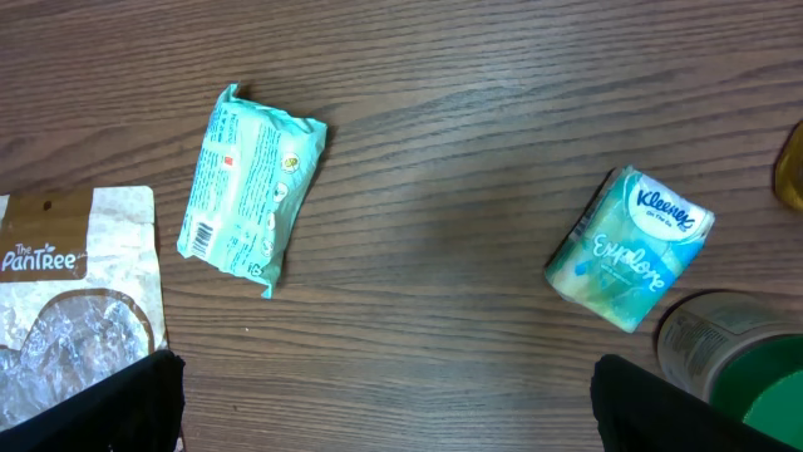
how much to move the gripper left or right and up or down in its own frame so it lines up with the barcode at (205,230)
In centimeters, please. 12.7 to the left / 4.3 down
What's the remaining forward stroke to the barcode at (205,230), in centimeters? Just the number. 16.7
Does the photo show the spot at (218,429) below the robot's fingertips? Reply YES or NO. YES.
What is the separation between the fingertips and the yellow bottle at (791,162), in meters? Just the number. 0.237
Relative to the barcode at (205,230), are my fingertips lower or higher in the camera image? Lower.
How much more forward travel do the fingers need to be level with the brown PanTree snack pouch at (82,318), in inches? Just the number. 6.7
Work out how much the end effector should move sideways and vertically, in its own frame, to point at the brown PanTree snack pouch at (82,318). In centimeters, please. 23.6 to the left / 11.7 down
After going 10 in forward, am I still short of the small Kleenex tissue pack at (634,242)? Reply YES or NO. NO.
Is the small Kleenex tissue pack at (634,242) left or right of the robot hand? right
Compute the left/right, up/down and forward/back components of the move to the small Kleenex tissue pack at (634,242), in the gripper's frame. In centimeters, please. 12.2 to the right / 2.5 down / 11.6 forward
